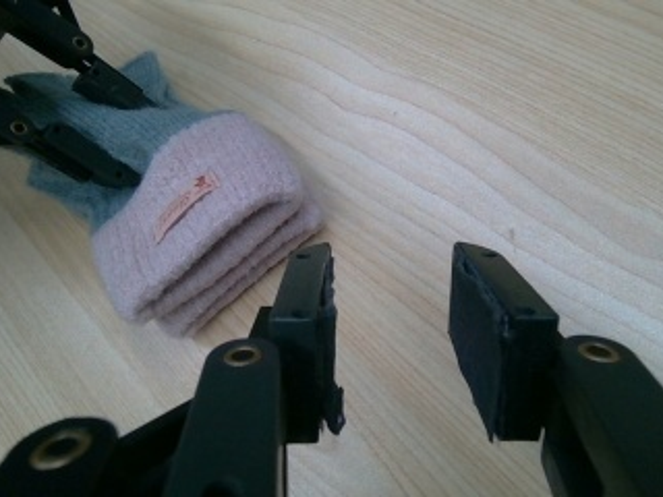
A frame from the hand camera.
### Do you think the spot at (210, 56) or the spot at (647, 32) is closer to the camera?
spot at (647, 32)

### Please determine how far apart the spot at (444, 322) and the spot at (361, 125) are. [inches] No need to be exact. Just the number.
4

### Depth of the spot at (361, 125) from the viewer? [inches] No need to be exact. Just the number.
8

### Compared with the spot at (121, 88), is the spot at (444, 322) farther from the camera?
no

### What is the distance between the spot at (121, 88) and the spot at (558, 156), measured point to point? [inches] No need to be exact. Just the number.
7

### Give the depth of the spot at (558, 156) relative to the camera. [inches] No need to be exact. Just the number.
7

### In this image, is the spot at (241, 284) over 16 in away from the camera?
no

### how far away is the spot at (210, 56) from the spot at (647, 32)
[inches] No need to be exact. Just the number.
8

